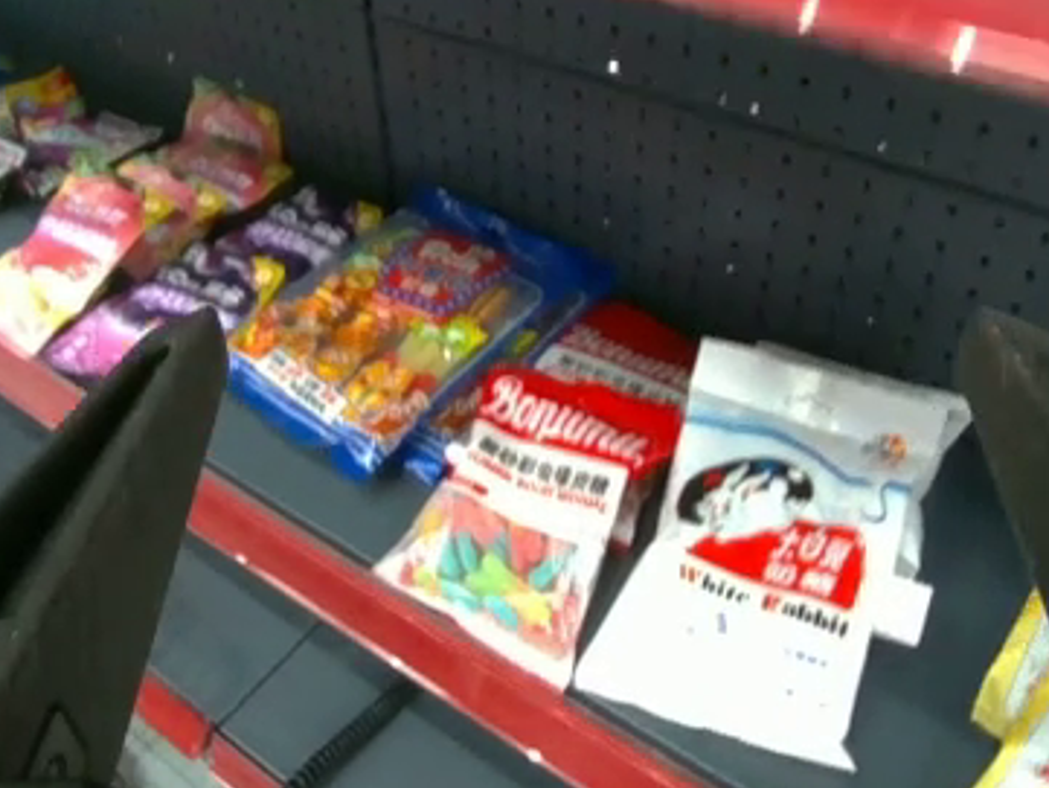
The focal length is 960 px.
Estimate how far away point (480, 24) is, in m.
0.652
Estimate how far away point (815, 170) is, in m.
0.575
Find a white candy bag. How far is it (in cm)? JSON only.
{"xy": [754, 606], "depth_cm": 49.5}
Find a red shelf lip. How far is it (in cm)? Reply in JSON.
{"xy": [629, 780], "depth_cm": 48.2}
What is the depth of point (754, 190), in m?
0.609
